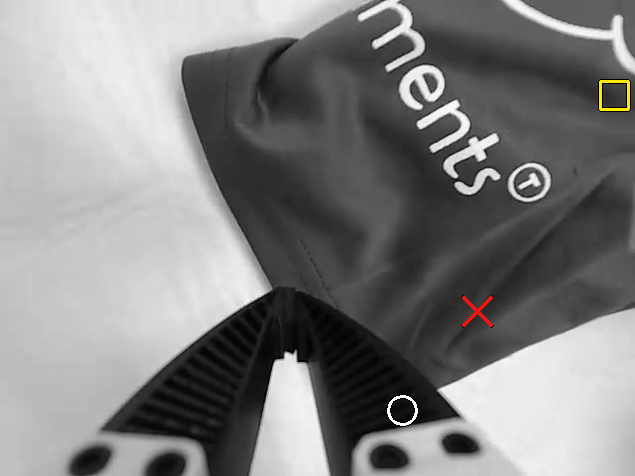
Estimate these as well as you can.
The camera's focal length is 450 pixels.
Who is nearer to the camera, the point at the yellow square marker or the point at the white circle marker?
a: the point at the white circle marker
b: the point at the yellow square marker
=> a
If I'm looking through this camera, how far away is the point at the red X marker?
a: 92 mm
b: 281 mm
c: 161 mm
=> c
